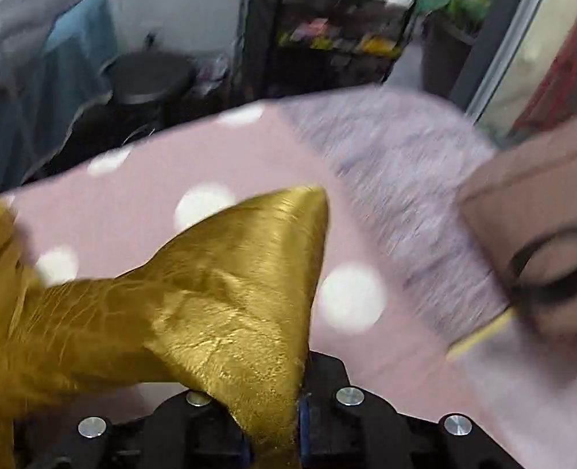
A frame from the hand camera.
Q: Is it the spot at column 370, row 41 or the spot at column 492, row 16 that's farther from the camera?
a: the spot at column 370, row 41
b: the spot at column 492, row 16
A: b
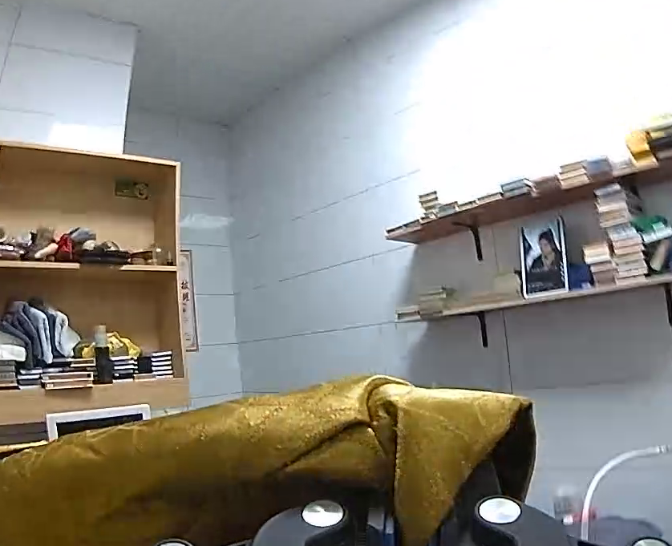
Q: Is it the spot at column 66, row 63 or the spot at column 530, row 323 that's farther from the camera?
a: the spot at column 530, row 323
b: the spot at column 66, row 63
A: b
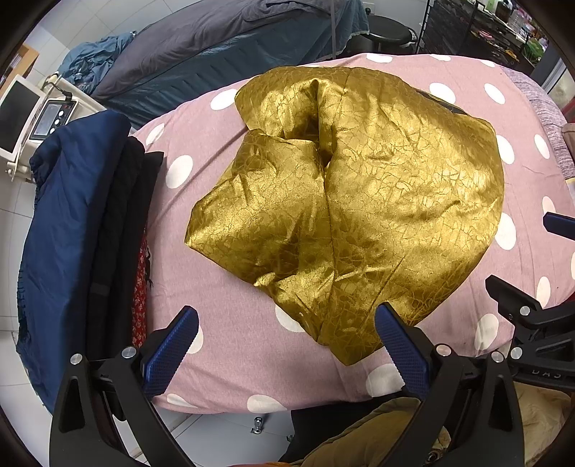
Q: Is it the spot at column 388, row 389 or the spot at column 194, row 94 that's farther from the camera?
a: the spot at column 388, row 389
b: the spot at column 194, row 94
A: b
